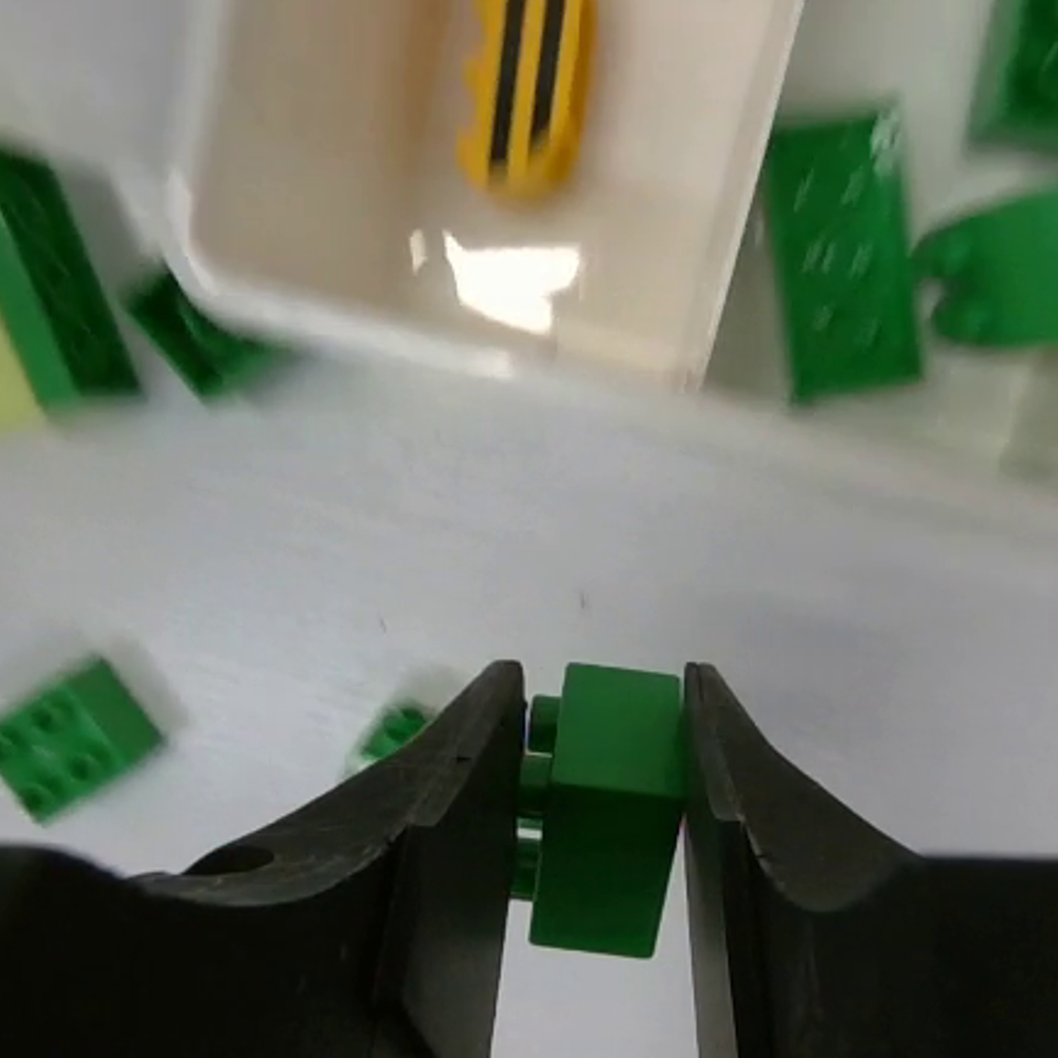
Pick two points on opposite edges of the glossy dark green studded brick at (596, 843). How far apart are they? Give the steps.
Real size ≈ 4.3 cm
Endpoints: (583, 952), (618, 668)
Size in pixels = √((618 − 583)² + (952 − 668)²) = 286 px
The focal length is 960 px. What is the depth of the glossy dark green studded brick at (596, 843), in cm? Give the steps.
Depth = focal length × real size ÷ size in pixels = 960 × 4.3 ÷ 286 = 14.4 cm
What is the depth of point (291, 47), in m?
0.163
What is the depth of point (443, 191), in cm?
23.7
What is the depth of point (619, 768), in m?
0.133
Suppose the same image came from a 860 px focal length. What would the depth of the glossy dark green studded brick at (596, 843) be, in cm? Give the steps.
Depth = focal length × real size ÷ size in pixels = 860 × 4.3 ÷ 286 = 12.9 cm
